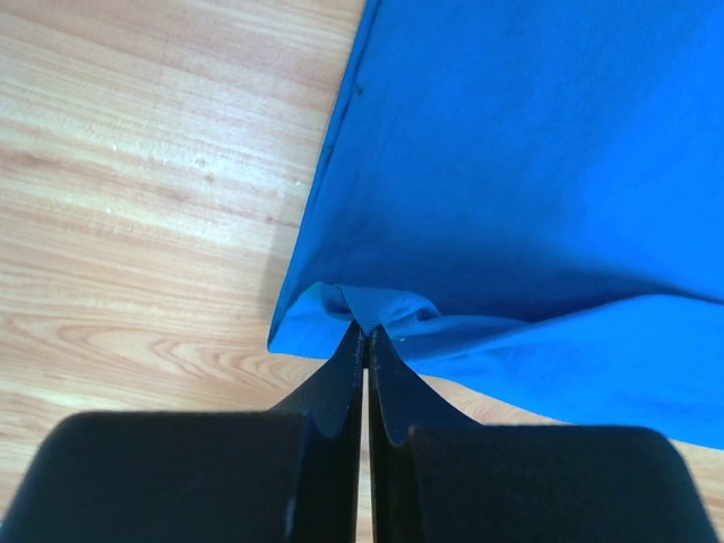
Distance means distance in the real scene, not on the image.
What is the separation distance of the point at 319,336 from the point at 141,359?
9.1 centimetres

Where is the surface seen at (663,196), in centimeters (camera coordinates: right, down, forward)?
(12.8, -3.4, 19.1)

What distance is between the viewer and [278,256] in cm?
19.6

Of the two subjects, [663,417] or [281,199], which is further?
[663,417]

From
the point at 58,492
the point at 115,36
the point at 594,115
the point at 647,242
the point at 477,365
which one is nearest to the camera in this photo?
the point at 58,492

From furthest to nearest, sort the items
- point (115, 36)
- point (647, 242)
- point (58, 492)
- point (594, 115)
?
1. point (647, 242)
2. point (594, 115)
3. point (115, 36)
4. point (58, 492)

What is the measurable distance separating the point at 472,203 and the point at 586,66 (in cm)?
6.5

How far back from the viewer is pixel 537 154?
0.179 metres

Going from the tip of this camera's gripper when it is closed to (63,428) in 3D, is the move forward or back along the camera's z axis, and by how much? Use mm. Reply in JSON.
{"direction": "back", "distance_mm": 116}

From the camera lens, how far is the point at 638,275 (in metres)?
0.210

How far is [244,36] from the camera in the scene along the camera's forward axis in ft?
0.500

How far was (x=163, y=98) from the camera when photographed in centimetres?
16.1

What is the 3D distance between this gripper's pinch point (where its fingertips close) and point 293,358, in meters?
0.088

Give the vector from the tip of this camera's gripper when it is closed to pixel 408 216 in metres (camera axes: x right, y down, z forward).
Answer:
(0.018, -0.045, 0.040)

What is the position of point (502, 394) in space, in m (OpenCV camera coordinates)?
(0.074, 0.066, 0.243)

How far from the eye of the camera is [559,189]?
7.36 inches

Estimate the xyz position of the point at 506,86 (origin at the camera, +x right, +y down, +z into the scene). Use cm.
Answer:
(5.1, -7.1, 16.5)

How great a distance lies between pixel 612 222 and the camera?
0.642ft

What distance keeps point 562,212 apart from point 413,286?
0.073 meters

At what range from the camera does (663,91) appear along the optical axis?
168 mm

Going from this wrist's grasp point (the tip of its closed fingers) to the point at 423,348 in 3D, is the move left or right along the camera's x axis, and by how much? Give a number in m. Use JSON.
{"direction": "right", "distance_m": 0.027}

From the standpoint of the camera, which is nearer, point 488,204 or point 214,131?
point 214,131

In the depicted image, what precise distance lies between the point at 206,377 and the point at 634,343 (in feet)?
0.733

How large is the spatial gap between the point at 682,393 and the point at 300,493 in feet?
0.957

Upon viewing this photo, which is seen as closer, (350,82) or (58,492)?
(58,492)

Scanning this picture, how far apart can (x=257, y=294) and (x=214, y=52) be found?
0.332 ft

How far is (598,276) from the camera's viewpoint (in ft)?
0.687
